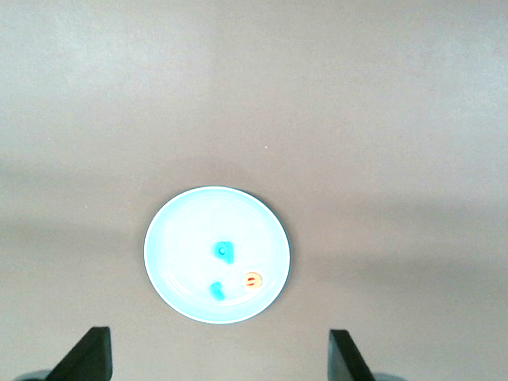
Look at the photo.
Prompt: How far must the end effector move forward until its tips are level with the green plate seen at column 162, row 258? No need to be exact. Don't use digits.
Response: thirty-six centimetres

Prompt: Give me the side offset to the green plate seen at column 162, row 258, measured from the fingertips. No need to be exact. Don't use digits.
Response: left by eleven centimetres

